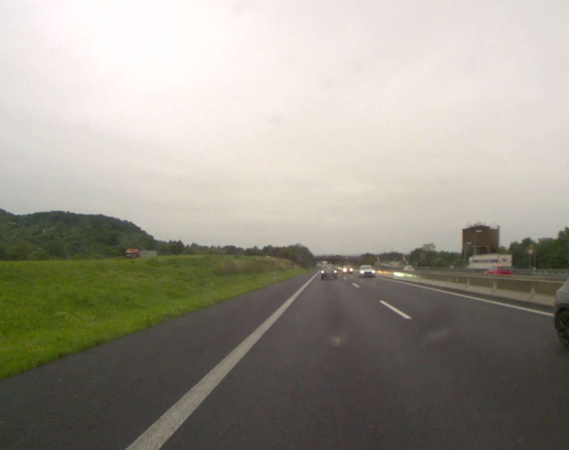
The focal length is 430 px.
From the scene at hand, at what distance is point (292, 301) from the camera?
19.5 m

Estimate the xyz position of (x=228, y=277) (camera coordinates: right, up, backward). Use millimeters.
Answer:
(-4969, -4941, -40564)

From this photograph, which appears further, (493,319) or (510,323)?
(493,319)

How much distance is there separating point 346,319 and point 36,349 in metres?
7.99

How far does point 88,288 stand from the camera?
20803 mm

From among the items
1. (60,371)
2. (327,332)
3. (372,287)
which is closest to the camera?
(60,371)

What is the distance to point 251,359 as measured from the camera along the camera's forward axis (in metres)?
7.76

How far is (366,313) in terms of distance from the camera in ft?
46.1

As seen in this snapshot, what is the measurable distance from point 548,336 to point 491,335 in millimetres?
1663

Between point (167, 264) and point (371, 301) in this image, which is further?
point (167, 264)

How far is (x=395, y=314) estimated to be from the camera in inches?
528

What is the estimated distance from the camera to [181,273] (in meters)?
34.2

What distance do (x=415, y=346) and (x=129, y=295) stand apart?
1580 centimetres

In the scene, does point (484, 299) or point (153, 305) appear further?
point (153, 305)

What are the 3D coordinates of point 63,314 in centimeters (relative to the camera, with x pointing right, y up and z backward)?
(-705, -294, -1449)

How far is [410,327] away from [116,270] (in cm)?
2343

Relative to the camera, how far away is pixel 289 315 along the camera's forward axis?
47.6 feet

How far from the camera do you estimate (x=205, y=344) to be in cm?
957

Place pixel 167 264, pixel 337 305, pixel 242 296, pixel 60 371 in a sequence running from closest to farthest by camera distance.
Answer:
1. pixel 60 371
2. pixel 337 305
3. pixel 242 296
4. pixel 167 264

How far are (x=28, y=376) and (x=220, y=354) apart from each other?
10.3 feet

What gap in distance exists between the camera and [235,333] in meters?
11.0

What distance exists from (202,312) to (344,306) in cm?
552

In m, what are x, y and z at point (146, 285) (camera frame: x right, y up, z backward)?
(-7.46, -3.43, -24.49)
